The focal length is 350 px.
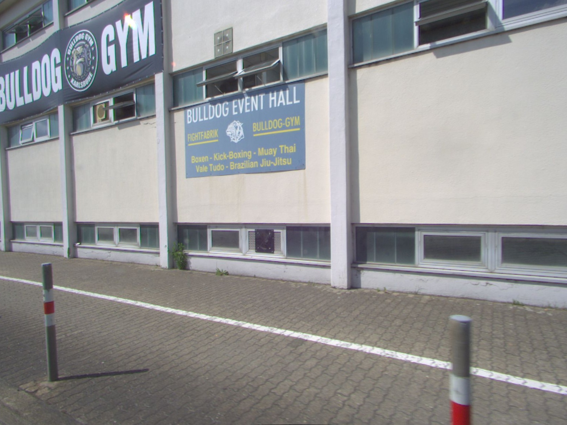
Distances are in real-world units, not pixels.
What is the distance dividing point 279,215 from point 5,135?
11796 mm

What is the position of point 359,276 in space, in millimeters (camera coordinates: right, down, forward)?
(1233, 989, 5551)

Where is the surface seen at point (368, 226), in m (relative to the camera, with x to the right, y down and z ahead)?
(1.37, 0.21, 5.53)

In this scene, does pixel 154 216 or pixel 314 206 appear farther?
pixel 154 216

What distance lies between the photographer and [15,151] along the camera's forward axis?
40.3 feet

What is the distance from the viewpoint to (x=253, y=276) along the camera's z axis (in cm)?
673

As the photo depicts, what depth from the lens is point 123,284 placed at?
6478 millimetres

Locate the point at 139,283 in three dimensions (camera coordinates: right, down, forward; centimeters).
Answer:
(-268, 127, 654)

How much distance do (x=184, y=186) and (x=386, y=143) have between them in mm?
4533

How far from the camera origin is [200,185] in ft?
24.6

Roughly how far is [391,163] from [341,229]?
1.24 meters

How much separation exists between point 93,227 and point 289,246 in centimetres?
654

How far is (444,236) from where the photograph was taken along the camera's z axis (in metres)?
4.90

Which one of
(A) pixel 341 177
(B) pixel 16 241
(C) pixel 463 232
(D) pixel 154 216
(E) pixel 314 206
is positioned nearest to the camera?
(C) pixel 463 232

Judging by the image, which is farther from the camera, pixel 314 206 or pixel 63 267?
pixel 63 267

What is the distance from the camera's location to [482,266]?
4682mm

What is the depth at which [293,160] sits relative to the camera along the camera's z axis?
6.18m

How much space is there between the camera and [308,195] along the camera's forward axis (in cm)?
608

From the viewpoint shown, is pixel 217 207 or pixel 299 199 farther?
pixel 217 207

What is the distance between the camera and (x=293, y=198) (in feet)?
20.5

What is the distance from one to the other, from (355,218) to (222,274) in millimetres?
3075

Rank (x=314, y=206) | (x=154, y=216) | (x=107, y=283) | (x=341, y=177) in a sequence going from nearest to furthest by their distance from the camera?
(x=341, y=177), (x=314, y=206), (x=107, y=283), (x=154, y=216)

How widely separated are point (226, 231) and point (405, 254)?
365 cm
